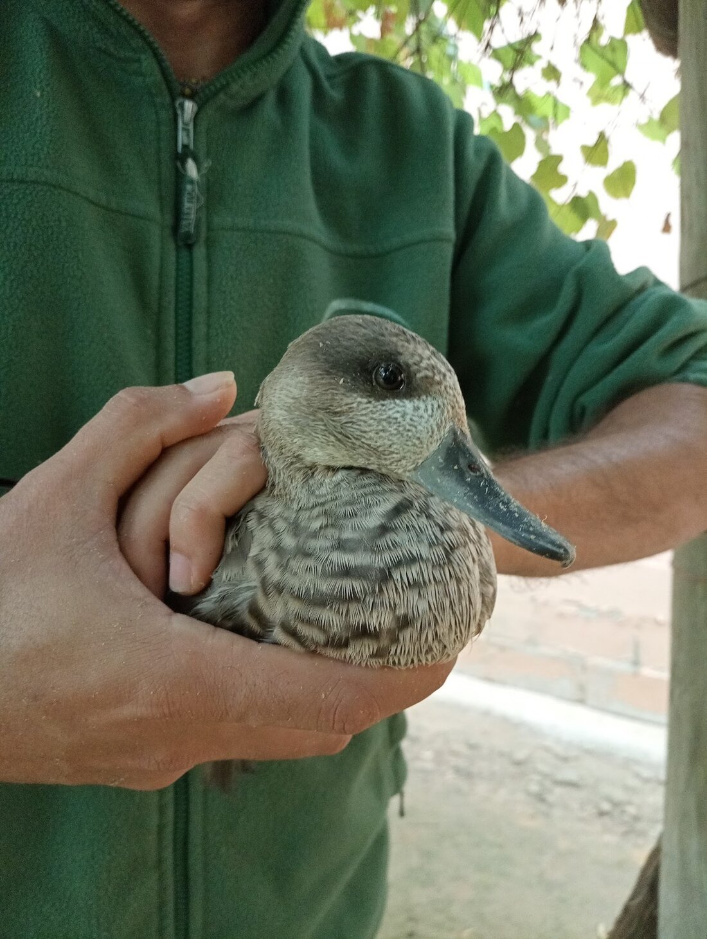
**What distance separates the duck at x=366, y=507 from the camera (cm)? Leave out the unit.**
31.0

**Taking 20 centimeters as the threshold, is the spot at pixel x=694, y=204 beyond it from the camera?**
Yes

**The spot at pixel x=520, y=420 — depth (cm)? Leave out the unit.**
45.3

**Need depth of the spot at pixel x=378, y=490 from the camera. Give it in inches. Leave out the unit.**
12.4

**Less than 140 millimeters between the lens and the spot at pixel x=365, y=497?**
No

